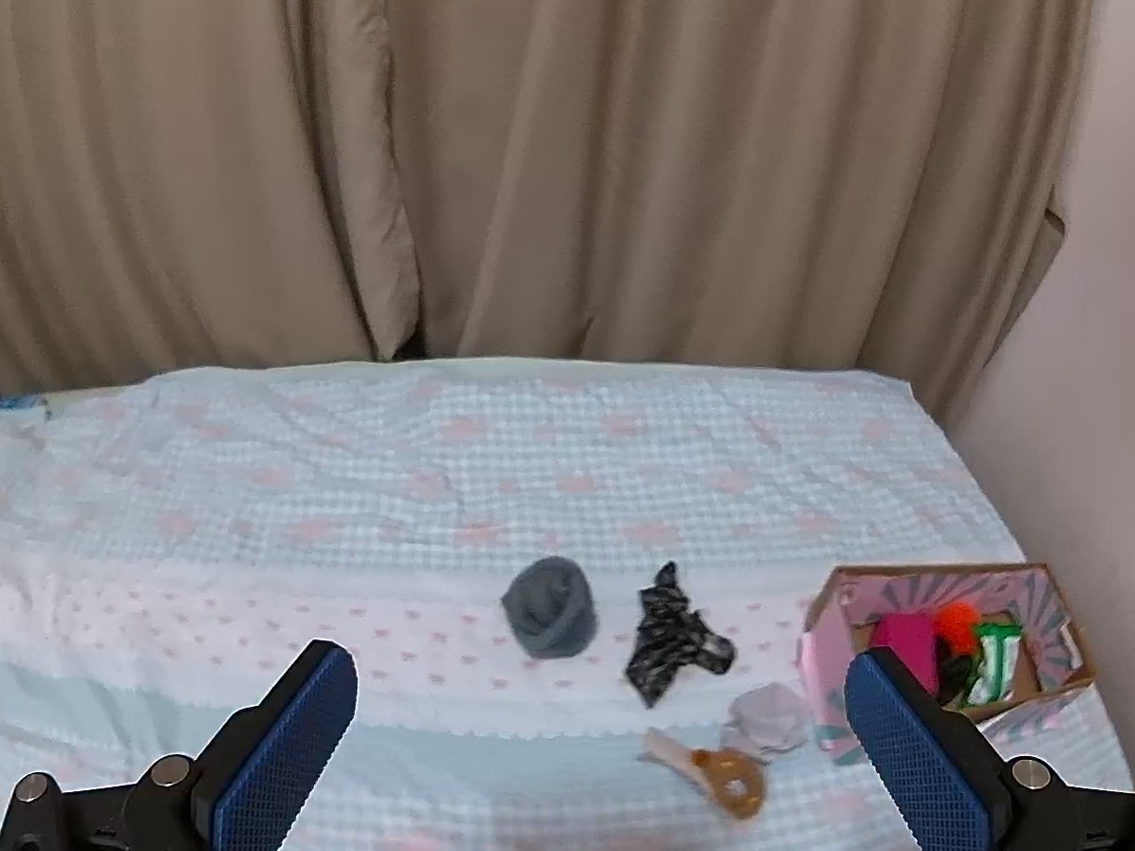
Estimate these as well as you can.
An arm moving in from the image's right side grabs the first object it reaches horizontally. Which is it, the orange pompom or the grey roll? Answer: The orange pompom.
If a cursor that belongs on the grey roll sat on the orange pompom instead, which way would it be off, left or right? Answer: Right.
